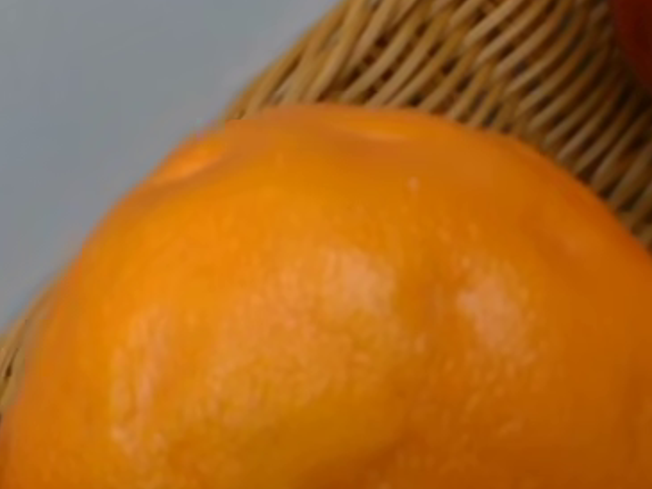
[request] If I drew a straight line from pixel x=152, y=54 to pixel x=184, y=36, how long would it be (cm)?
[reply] 0.6
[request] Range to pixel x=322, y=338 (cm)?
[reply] 7.9
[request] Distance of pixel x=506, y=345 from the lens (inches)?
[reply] 3.2
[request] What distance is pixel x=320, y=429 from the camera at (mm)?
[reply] 78
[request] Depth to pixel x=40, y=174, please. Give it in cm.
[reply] 17.9
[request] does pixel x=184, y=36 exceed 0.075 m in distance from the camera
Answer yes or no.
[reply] yes
